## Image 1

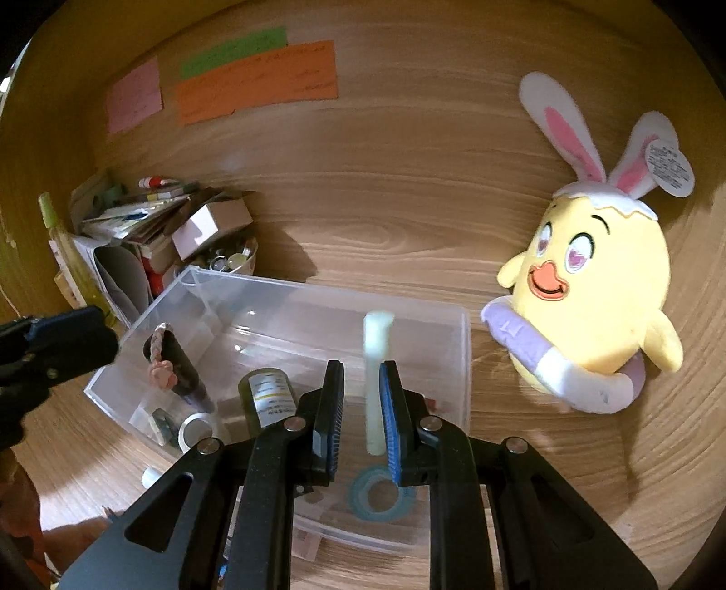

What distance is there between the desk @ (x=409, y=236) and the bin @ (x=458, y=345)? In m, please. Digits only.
0.154

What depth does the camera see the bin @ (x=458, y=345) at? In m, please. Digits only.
0.180

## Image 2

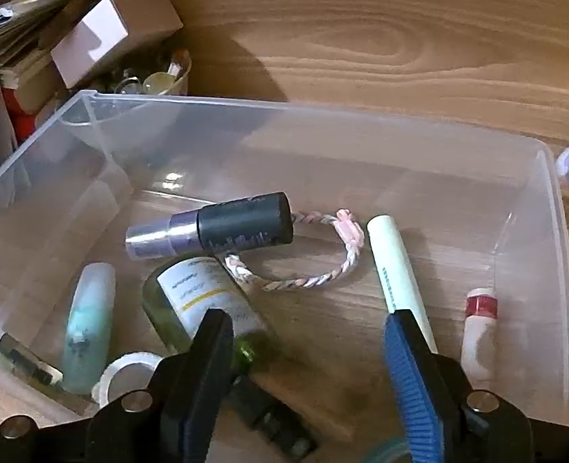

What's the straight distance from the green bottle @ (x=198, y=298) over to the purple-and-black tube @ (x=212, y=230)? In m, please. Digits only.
0.054

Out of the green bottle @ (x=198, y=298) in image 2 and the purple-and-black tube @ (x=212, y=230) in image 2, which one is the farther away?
purple-and-black tube

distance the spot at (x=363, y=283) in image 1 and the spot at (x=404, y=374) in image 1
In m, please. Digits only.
0.144

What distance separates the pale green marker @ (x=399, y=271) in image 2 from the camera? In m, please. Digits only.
0.190

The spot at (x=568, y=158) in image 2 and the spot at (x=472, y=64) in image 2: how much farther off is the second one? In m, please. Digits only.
0.069

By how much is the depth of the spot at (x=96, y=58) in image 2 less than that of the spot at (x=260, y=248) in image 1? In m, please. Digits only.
0.101

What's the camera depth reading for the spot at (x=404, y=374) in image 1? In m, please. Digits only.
0.238

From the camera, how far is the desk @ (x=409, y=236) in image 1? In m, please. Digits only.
0.296

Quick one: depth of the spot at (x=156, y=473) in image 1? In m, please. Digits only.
0.145

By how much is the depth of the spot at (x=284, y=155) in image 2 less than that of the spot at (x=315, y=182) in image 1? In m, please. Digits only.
0.069

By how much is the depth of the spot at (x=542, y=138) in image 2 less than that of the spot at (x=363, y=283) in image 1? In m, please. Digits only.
0.082

